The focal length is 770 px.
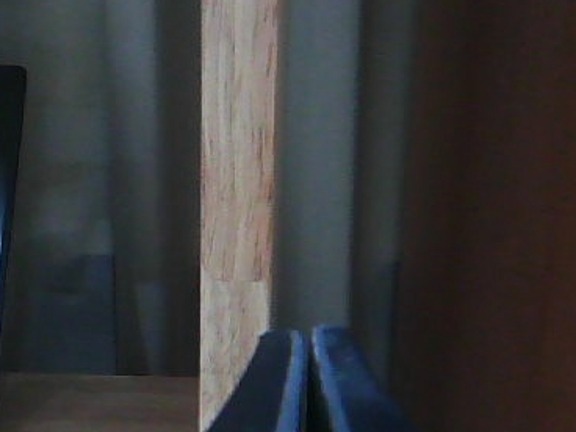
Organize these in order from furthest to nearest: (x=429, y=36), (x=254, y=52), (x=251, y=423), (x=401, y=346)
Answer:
(x=401, y=346) → (x=429, y=36) → (x=254, y=52) → (x=251, y=423)

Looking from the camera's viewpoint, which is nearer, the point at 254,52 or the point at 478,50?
the point at 254,52

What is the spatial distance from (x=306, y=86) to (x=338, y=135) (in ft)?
0.158

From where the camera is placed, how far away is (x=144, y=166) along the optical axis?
2.021ft

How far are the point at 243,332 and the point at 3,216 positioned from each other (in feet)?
1.073

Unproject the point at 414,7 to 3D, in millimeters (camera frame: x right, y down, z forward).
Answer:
(99, -165, 603)

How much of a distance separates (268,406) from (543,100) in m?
0.347

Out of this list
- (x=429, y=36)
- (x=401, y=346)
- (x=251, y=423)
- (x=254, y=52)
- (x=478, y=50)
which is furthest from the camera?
(x=401, y=346)

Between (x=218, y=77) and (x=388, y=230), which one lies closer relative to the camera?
(x=218, y=77)

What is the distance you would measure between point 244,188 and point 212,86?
28 millimetres

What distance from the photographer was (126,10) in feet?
1.920

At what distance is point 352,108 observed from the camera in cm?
61.9

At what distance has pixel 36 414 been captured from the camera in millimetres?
509

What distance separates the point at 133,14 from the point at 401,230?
282 millimetres

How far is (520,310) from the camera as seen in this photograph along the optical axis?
0.430m

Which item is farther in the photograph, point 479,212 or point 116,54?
point 116,54

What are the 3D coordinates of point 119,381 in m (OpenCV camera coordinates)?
(-0.119, 0.117, 0.557)

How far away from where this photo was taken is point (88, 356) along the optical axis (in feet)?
2.110

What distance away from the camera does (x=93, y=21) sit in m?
0.591

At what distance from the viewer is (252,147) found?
205 mm

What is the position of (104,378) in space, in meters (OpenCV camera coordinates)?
(-0.131, 0.115, 0.559)

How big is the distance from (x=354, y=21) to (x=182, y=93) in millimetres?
145

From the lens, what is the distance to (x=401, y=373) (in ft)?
2.213
